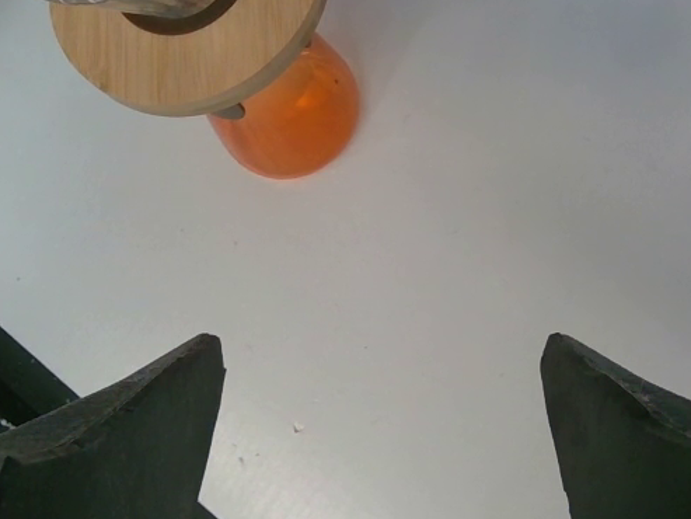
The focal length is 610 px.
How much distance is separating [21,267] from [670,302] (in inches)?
15.78

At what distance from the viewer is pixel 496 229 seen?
13.52 inches

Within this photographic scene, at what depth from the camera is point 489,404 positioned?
0.33 metres

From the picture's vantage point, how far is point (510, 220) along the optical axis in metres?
0.34

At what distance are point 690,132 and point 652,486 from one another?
30.4 centimetres

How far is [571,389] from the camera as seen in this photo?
0.399 ft

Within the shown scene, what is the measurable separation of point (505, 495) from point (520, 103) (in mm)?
224

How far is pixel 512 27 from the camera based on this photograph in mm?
362

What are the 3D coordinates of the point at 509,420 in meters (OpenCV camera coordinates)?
(0.090, 0.088, 0.324)

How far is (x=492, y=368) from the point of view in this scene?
331 mm

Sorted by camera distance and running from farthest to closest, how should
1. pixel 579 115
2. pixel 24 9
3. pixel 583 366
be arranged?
pixel 24 9, pixel 579 115, pixel 583 366

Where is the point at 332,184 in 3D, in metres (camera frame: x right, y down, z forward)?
(-0.007, -0.045, 0.371)

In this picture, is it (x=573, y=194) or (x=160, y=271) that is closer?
(x=573, y=194)

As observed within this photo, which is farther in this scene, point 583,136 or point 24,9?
point 24,9

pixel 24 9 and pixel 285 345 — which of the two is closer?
pixel 285 345

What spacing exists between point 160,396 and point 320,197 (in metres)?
0.27

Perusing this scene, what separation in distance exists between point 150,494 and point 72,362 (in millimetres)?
320

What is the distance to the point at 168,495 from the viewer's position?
4.40 inches

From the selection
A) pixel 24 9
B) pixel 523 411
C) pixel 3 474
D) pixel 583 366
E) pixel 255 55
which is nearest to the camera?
pixel 3 474

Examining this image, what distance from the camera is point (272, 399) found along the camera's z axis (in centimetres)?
35.6

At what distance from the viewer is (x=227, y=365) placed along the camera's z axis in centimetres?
36.6

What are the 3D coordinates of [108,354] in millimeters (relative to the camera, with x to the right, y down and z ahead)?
(-147, 59, 386)

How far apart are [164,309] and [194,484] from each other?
0.27 meters
